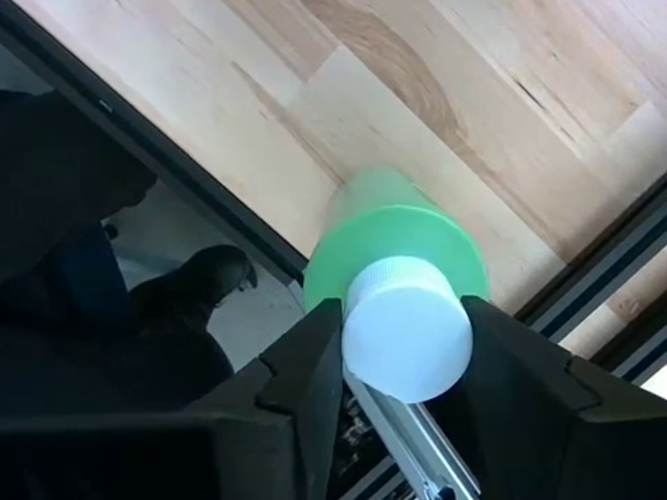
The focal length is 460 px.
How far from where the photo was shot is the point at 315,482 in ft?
0.249

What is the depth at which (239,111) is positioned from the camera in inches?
9.52

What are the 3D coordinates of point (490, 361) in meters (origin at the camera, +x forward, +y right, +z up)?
(0.082, 0.029, -0.021)

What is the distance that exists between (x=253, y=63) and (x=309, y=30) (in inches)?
1.30

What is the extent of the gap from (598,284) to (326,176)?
6.24 inches

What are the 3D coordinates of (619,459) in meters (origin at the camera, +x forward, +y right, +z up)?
(0.047, 0.031, -0.023)

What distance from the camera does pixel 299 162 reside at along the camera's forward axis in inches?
9.70

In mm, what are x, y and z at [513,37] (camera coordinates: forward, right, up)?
(223, 91, 108)

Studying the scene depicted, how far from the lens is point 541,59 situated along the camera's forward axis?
0.738ft

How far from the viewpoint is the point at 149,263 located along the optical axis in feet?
3.370

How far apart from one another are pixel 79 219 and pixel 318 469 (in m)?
0.456

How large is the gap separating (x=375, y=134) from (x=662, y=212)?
15.5 centimetres

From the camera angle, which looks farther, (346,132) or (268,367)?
(346,132)

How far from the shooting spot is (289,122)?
24.2 cm

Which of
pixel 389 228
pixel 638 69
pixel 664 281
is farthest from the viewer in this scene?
pixel 664 281

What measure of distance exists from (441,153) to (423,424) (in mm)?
136

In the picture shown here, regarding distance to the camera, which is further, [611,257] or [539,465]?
[611,257]

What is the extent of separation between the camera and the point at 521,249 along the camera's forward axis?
0.250 metres

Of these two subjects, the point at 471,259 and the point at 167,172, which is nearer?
the point at 471,259

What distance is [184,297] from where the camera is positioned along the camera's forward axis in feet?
2.863

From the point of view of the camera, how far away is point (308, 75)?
9.25 inches

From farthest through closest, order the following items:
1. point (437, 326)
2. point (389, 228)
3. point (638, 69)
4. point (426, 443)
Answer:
point (638, 69)
point (426, 443)
point (389, 228)
point (437, 326)

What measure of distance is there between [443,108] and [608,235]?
11.6cm
